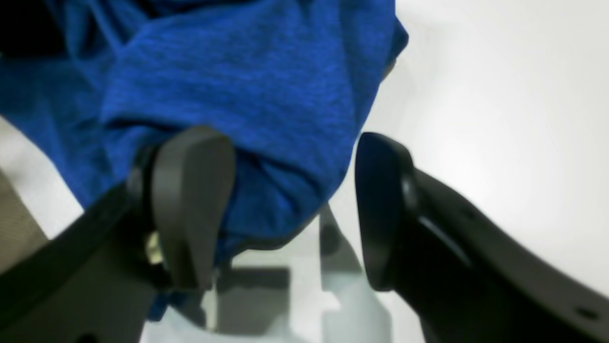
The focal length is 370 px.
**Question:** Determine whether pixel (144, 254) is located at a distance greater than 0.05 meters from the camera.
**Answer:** yes

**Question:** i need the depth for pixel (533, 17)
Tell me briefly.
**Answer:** I'd say 0.181 meters.

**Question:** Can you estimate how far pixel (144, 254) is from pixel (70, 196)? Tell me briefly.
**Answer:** I get 0.154 meters.

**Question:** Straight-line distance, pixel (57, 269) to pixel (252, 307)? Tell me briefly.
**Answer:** My estimate is 0.133 meters.

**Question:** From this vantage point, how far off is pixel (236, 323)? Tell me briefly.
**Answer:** Somewhere near 0.184 meters.

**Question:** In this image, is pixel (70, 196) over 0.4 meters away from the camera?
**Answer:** no

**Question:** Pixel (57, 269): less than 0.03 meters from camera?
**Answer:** no

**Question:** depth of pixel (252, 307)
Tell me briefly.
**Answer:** Somewhere near 0.184 meters.

